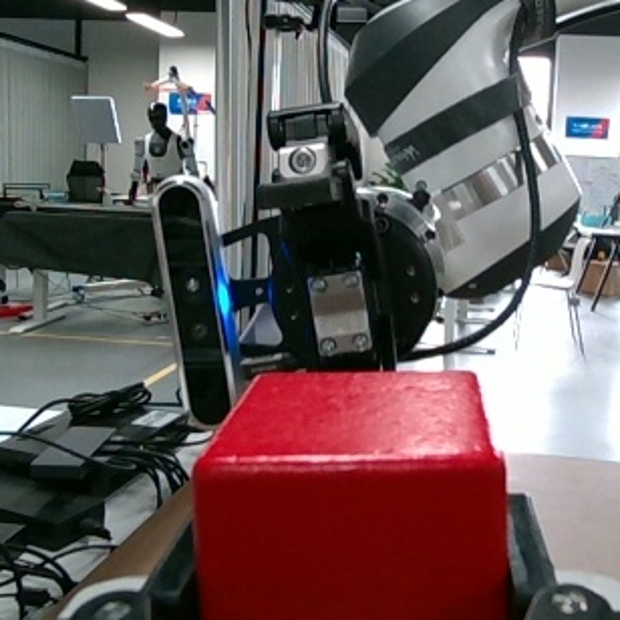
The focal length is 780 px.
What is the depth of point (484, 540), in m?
0.13
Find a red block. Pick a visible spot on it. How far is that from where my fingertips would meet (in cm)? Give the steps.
Where the fingertips would meet: at (366, 535), depth ≈ 16.4 cm
Red block: at (353, 488), depth ≈ 12.7 cm
Forward = object depth − fingertip depth = 12.7 − 16.4 = -3.7 cm
Right of the fingertips ≈ 0.0 cm
Down from the fingertips ≈ -2.2 cm
Straight-line distance = √(forward² + right² + down²) = √((-3.7)² + 0.0² + (-2.2)²) = 4.3 cm
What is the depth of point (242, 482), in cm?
12.7
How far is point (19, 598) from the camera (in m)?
0.78
